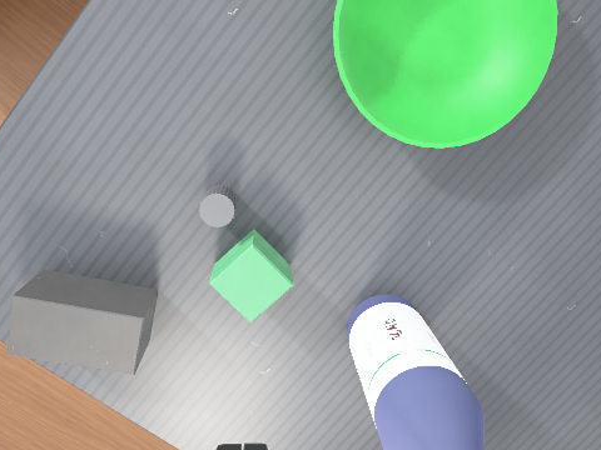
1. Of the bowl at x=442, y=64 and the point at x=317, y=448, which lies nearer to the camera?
The bowl at x=442, y=64.
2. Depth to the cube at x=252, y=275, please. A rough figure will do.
33 cm.
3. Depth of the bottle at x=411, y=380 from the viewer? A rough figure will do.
27 cm.
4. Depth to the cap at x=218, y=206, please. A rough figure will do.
32 cm.
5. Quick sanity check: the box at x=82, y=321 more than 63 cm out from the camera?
No.
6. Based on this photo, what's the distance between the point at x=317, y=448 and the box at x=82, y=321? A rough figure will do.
21 cm.
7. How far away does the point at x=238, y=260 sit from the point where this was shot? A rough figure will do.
32 cm.
